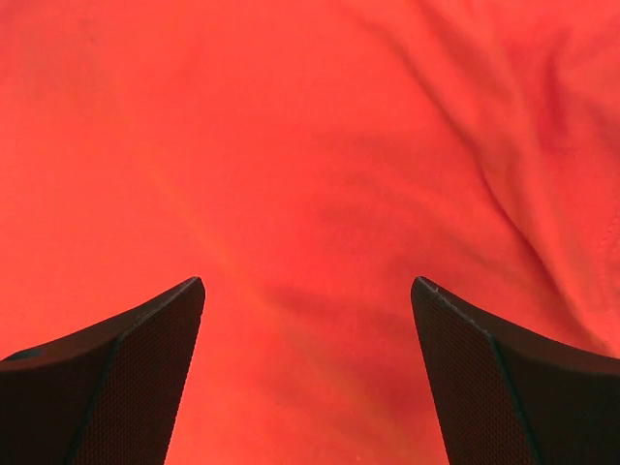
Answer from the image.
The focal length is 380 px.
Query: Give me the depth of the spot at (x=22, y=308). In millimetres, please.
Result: 299 millimetres or so.
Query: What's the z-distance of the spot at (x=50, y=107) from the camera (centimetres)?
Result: 28.9 centimetres from the camera.
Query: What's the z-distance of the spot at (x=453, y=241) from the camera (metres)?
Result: I'd estimate 0.201 metres.
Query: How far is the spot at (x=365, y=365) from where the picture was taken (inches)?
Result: Roughly 8.5 inches.
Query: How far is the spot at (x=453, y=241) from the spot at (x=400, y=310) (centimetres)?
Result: I get 4.7 centimetres.
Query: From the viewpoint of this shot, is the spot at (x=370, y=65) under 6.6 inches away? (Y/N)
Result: N
